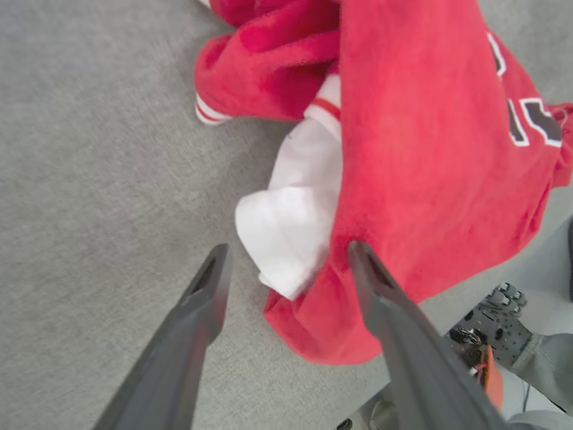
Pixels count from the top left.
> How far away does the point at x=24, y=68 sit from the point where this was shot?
Around 110mm
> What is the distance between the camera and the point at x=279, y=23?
Around 104mm
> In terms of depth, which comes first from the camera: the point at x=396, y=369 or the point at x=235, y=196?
The point at x=396, y=369
